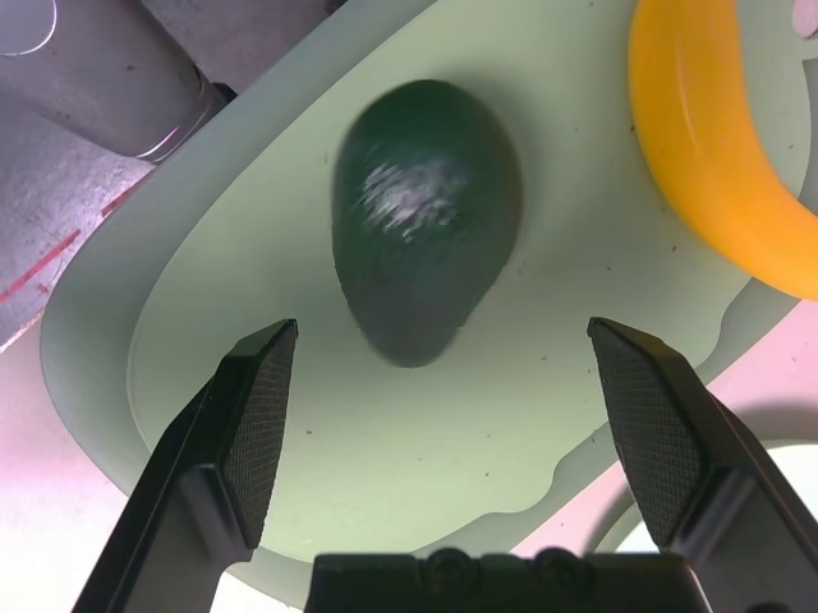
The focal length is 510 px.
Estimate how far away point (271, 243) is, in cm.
18.5
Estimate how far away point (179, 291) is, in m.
0.18
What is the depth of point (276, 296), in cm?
19.0
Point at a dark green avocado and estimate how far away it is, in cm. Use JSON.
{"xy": [427, 185], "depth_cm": 16.0}
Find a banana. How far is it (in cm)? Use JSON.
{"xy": [708, 165], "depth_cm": 18.0}
